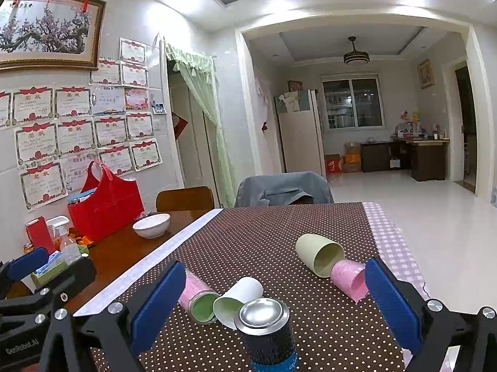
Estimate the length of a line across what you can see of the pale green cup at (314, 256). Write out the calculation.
Actual size ≈ 7.2 cm
Endpoints: (306, 266), (328, 239)
Apparent size = √((328 - 306)² + (266 - 239)²) = 35 px
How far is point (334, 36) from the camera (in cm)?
301.4
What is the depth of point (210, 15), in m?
1.856
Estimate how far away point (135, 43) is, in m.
1.151
